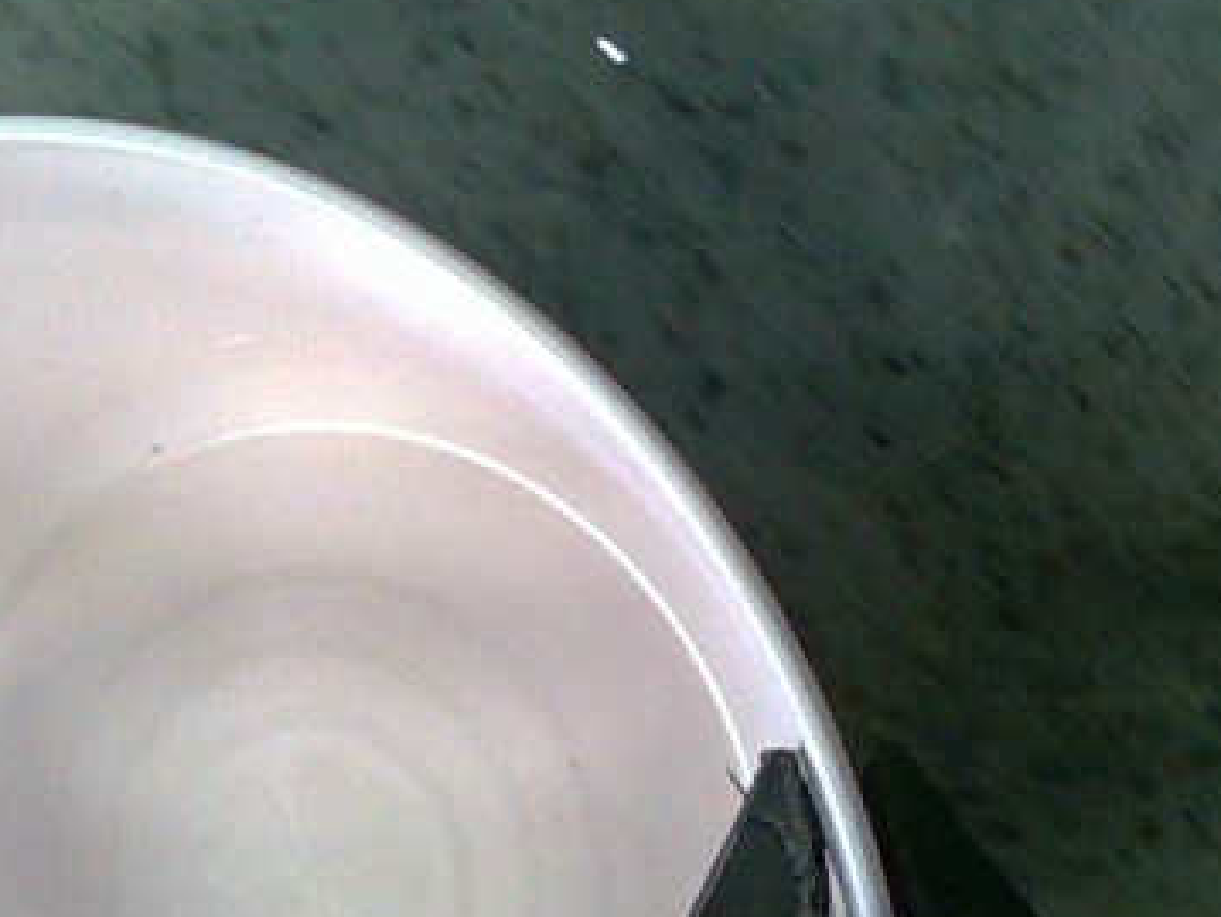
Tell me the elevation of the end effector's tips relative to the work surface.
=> approximately 3.6cm
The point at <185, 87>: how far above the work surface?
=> approximately 0.0cm
